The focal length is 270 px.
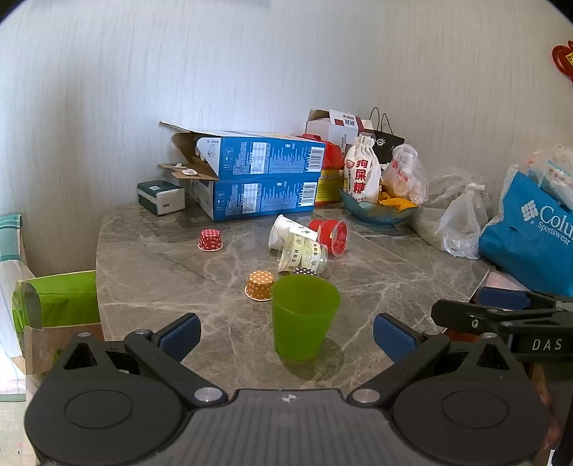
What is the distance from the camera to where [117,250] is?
17.86 inches

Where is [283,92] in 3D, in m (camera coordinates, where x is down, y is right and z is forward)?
(-0.564, -0.010, 0.811)

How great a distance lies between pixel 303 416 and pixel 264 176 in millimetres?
618

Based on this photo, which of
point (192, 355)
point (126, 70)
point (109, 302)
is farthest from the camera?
point (126, 70)

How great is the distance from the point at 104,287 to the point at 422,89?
1.24m

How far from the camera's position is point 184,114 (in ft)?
2.19

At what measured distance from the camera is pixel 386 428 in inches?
1.83

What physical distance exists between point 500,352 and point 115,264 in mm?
513

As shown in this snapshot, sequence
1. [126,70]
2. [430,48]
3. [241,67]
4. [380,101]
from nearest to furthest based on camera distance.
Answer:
[126,70] < [241,67] < [430,48] < [380,101]

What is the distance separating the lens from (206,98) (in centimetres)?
67.7

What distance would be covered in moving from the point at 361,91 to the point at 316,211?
2.252ft

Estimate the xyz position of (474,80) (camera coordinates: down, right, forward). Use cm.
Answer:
(-66.1, 71.5, 65.9)

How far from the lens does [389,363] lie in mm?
296

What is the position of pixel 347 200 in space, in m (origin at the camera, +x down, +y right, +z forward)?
(-0.146, 0.167, 0.699)

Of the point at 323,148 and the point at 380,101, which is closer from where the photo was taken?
the point at 323,148

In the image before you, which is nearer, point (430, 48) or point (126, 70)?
point (126, 70)

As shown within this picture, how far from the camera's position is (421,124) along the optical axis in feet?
3.00

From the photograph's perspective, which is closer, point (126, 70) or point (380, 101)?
point (126, 70)

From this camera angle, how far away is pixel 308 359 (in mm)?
296

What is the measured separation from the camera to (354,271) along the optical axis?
1.599ft

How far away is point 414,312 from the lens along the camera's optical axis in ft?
1.28

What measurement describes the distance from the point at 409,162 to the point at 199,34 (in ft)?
2.32

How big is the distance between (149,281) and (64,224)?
48.0 cm
